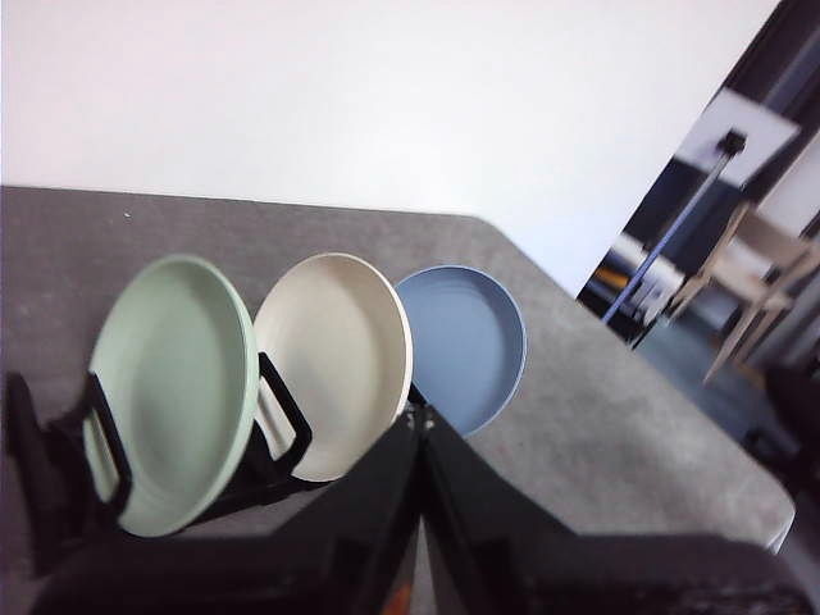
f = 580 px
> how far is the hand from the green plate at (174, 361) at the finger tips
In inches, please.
It's 15.1 inches.
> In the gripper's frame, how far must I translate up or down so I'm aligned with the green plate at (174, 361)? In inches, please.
Move 5.1 inches down.
